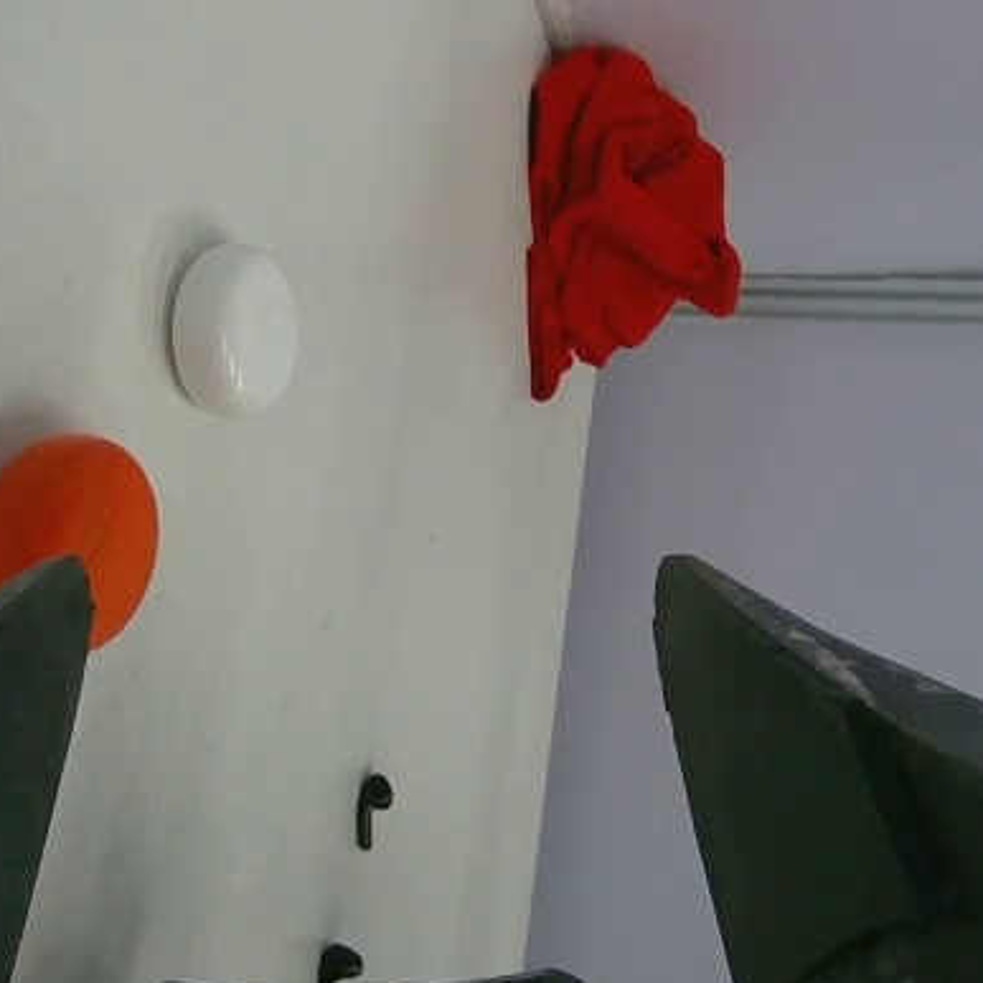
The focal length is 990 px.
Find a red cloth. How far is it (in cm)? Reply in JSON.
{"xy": [626, 179], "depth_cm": 60.8}
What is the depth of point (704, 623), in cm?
12.3
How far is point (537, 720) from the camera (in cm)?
76.6
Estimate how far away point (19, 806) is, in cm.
11.9
